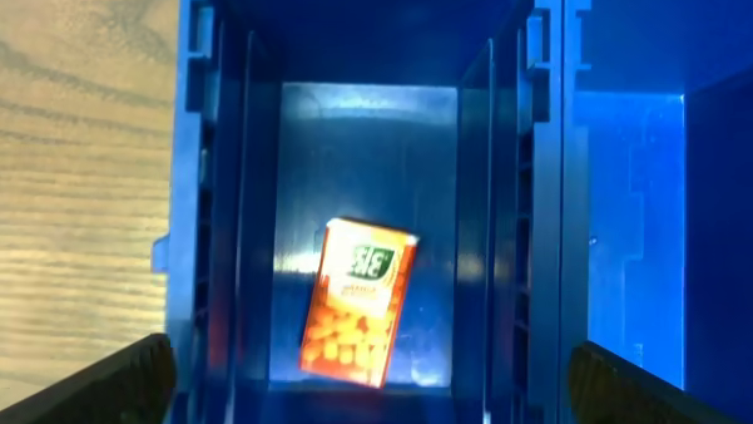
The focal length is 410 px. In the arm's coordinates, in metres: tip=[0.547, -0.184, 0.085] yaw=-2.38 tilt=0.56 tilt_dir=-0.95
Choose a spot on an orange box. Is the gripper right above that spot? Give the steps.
Orange box: pixel (368, 251)
Spot straight below the gripper: (359, 317)
Offset right in the image ~ 0.003 m
Offset up in the image ~ 0.026 m
Image right, in the arm's axes = (cos(yaw), sin(yaw)) = (cos(-2.38), sin(-2.38)) = (-0.724, -0.690)
Image up, in the arm's axes = (-sin(yaw), cos(yaw)) = (0.690, -0.724)
Move = offset right * image right + offset up * image up = 0.003 * (-0.724, -0.690) + 0.026 * (0.690, -0.724) = (0.016, -0.021) m
Target = tip + move = (0.547, -0.184) + (0.016, -0.021) = (0.563, -0.205) m
Distance to move = sqrt(0.016**2 + (-0.021)**2) = 0.026 m
Lined up (within 0.02 m)? 0.026 >= 0.02, so no
